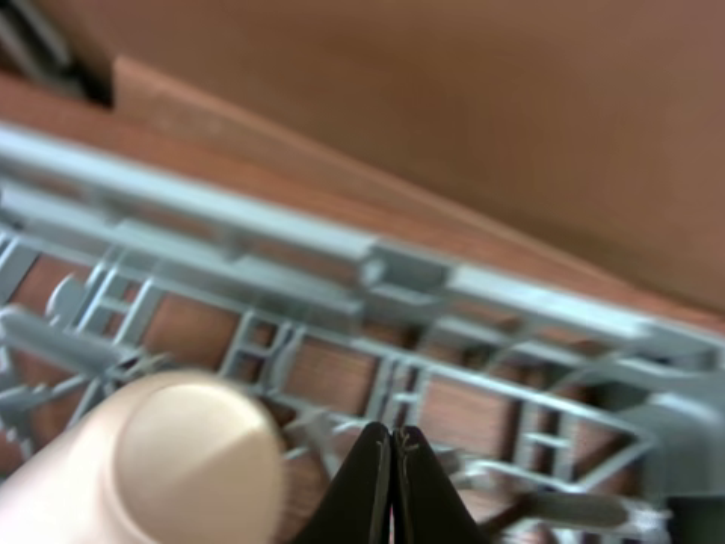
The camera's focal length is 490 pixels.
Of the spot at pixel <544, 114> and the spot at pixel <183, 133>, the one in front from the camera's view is the spot at pixel <544, 114>.
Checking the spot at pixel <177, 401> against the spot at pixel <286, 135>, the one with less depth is the spot at pixel <177, 401>.
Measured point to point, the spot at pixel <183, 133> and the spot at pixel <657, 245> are 32.6cm apart.
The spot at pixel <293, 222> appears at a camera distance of 17.0cm.
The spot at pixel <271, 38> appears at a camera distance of 27.1cm.
